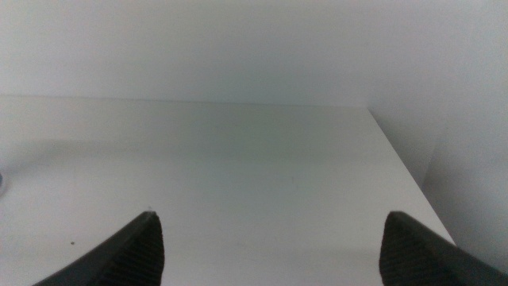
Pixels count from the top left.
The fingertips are 16.1 cm off the table.
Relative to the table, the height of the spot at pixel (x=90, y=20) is 13.4 cm.
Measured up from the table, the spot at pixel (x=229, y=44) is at 10.5 cm.
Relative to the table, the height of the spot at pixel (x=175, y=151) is 0.0 cm.
